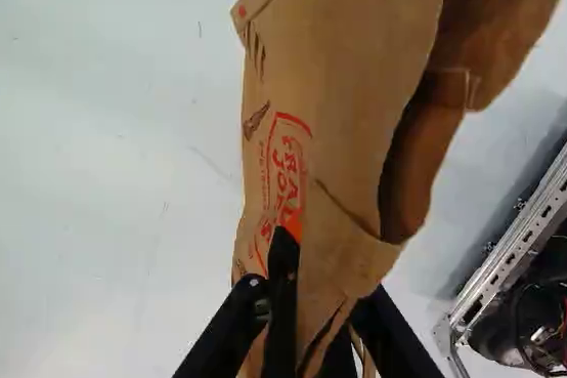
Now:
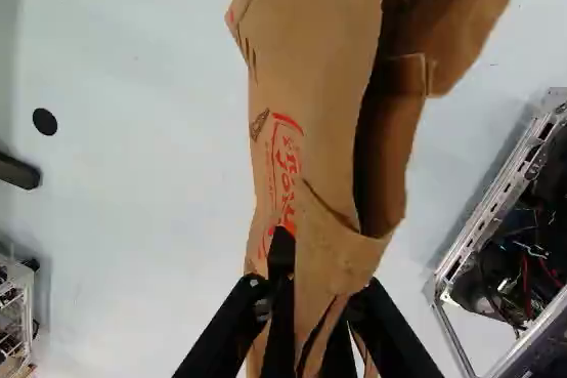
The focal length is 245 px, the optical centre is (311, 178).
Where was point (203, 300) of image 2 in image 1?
[155, 357]
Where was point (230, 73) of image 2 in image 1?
[160, 57]
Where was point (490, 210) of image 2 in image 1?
[523, 240]
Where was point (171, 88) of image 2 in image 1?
[71, 82]
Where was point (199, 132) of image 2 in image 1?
[121, 146]
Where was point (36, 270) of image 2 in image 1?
out of view
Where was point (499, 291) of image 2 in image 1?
[533, 341]
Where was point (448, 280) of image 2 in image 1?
[466, 324]
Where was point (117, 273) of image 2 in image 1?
[38, 330]
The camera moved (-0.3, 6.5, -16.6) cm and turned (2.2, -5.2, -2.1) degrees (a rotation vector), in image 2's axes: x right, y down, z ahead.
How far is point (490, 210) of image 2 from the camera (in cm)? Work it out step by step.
Match in image 1: (523, 240)
Lens distortion: small
With the camera's turn undone = (523, 240) rotated by (-2.2, 5.2, 2.1) degrees = (565, 265)
Shift in x = 565 - 490 = 75 px
Pixels from centre = 565 - 311 = 254 px
Depth = (focal length × move right - pixels from centre × move ahead) / shift = (245 × (-0.3) - 254 × (-16.6)) / 75 = (-73.5 - (-4216.4)) / 75 = 4142.9 / 75 = 55.2 cm
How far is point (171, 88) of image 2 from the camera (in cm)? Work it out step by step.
Match in image 1: (71, 82)
Lens distortion: too large to triangulate
Depth ≈ 57.8 cm
